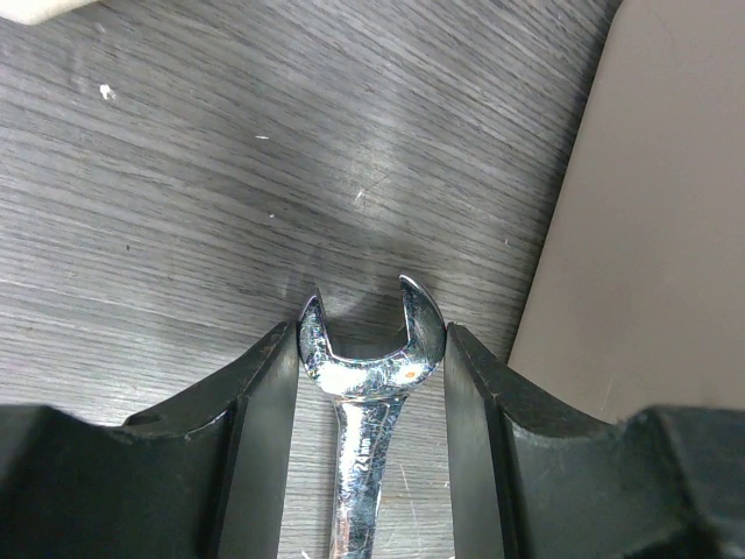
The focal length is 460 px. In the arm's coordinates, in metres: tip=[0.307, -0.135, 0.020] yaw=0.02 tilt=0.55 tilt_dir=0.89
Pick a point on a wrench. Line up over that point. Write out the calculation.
Wrench: pixel (368, 383)
Where the gripper would land: (365, 333)
Offset right in the picture ≈ -0.003 m
Offset up in the picture ≈ -0.010 m
Picture right, in the arm's axes = (cos(yaw), sin(yaw)) = (cos(0.02), sin(0.02)) = (1.000, 0.020)
Picture up, in the arm's axes = (-sin(yaw), cos(yaw)) = (-0.020, 1.000)
Move = offset right · picture right + offset up · picture up = -0.003 · (1.000, 0.020) + (-0.010) · (-0.020, 1.000) = (-0.003, -0.010) m
Goal = tip + move = (0.307, -0.135) + (-0.003, -0.010) = (0.304, -0.145) m
Distance to move = √((-0.003)² + (-0.010)²) = 0.010 m
Lined up before moving (within 0.02 m)? 0.010 < 0.02, so yes
